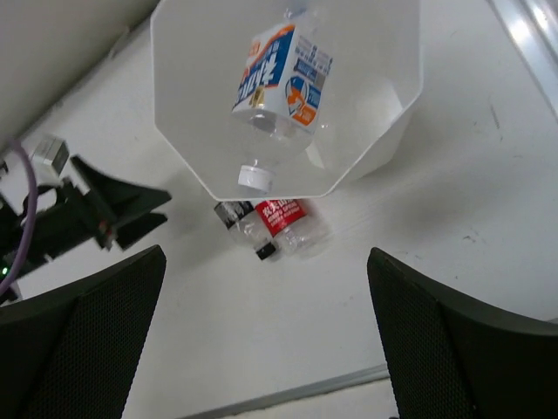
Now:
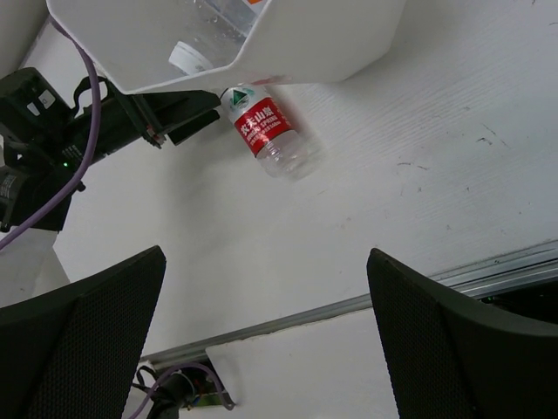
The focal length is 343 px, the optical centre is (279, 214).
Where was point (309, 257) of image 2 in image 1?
[310, 331]
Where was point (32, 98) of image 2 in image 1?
moved
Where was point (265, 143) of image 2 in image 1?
[283, 226]
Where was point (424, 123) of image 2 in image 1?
[419, 220]
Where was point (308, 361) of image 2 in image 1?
out of view
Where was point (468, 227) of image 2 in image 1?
hidden
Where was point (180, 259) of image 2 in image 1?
[175, 328]
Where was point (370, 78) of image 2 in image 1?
[375, 180]
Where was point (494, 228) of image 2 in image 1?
hidden
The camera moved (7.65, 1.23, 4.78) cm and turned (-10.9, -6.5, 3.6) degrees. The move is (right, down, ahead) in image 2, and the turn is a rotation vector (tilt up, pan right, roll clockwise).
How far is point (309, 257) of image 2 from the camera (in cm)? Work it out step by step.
Same point in image 1: (310, 331)
Lens distortion: small
With the camera's turn undone = (310, 331) rotated by (10.9, 6.5, -3.6) degrees = (353, 260)
Shift in x = 353 - 309 = 44 px
Pixels from centre = 353 - 279 = 74 px
Depth = (focal length * move right - pixels from centre * move ahead) / shift = (343 * 7.65 - 74 * 4.78) / 44 = (2623.95 - 353.72) / 44 = 2270.23 / 44 = 51.6 cm
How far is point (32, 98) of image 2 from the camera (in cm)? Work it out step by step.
Same point in image 1: it moved, so can't triangulate
Depth by eye ~ 35.3 cm
